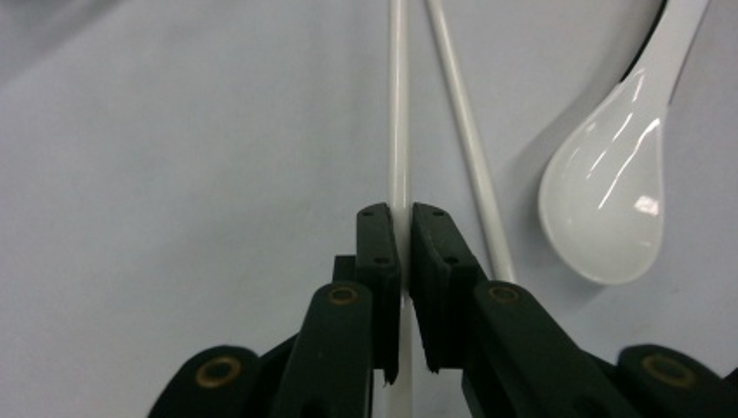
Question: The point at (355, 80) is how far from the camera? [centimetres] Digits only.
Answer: 13.8

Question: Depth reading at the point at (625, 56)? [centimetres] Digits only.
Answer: 14.0

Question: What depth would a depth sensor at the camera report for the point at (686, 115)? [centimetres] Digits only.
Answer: 13.9

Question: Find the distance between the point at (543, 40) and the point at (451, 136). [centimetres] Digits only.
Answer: 5.0

